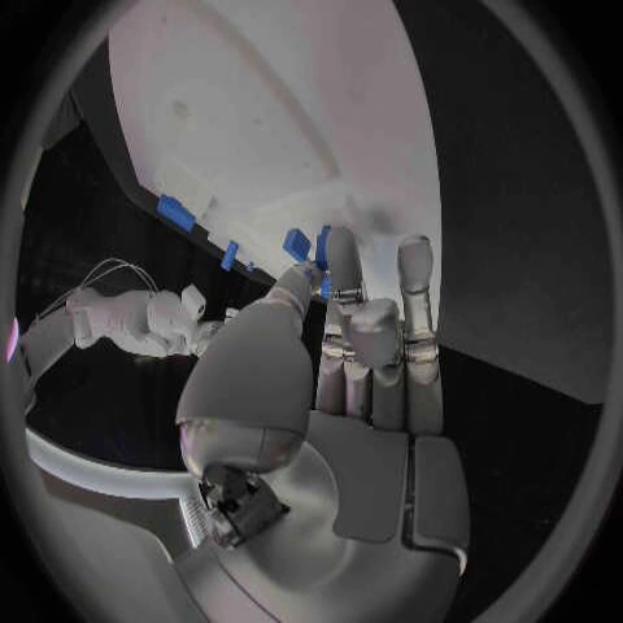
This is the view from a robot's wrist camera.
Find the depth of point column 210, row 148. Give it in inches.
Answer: 4 inches
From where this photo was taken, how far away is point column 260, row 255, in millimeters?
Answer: 288 millimeters
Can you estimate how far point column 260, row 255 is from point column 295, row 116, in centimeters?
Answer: 24 centimeters
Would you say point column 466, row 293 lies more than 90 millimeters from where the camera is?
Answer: Yes
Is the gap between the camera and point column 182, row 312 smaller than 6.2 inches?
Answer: No
